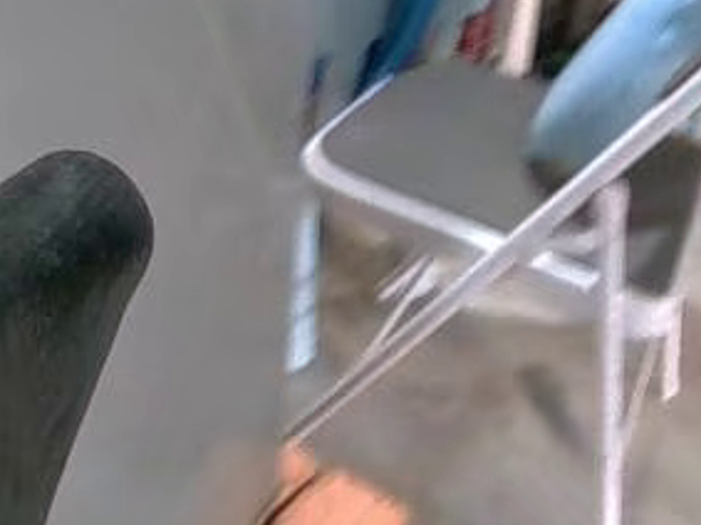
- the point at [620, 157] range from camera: 81cm.
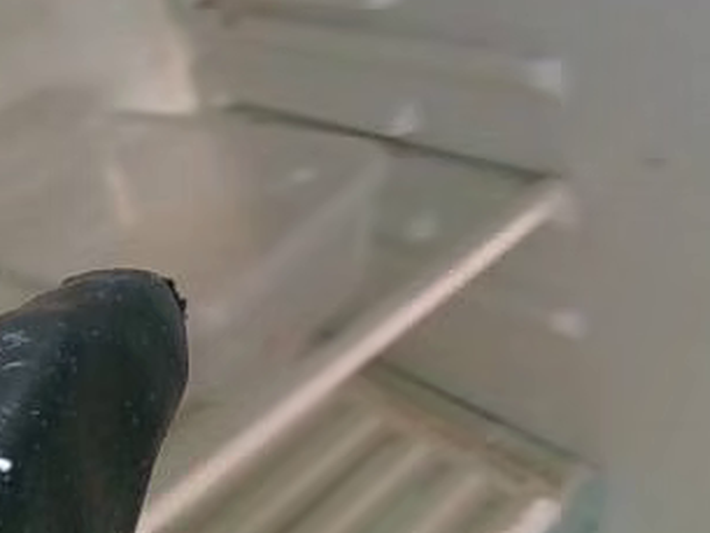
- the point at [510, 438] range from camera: 52cm.
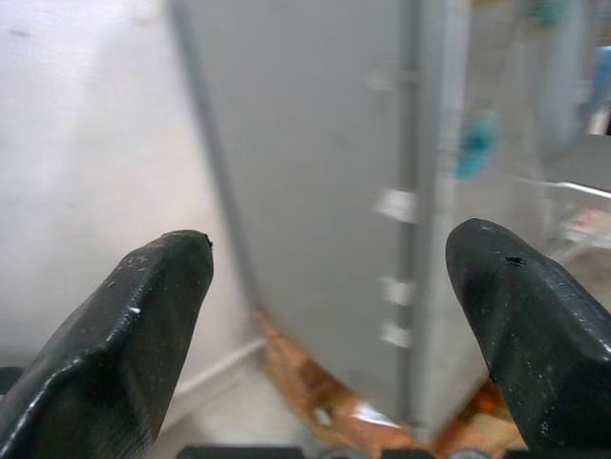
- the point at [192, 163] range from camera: 77cm.
